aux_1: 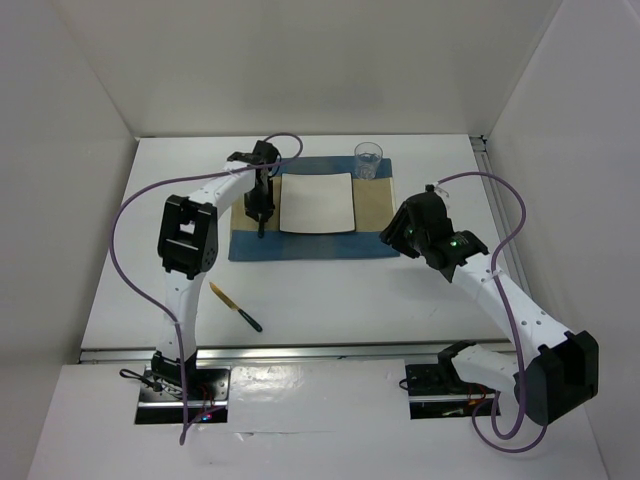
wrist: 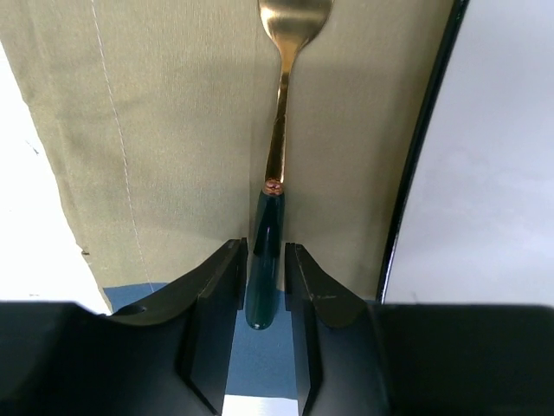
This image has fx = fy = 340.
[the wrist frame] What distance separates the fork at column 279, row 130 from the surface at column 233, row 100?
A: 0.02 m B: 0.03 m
A
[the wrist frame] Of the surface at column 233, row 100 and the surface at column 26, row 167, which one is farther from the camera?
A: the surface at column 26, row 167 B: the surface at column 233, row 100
A
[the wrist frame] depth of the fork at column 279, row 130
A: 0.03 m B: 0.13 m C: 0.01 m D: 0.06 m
B
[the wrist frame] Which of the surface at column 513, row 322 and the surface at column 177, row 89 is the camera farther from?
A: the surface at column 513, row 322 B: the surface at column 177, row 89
B
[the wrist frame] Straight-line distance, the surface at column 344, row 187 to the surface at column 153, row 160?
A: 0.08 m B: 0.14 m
A
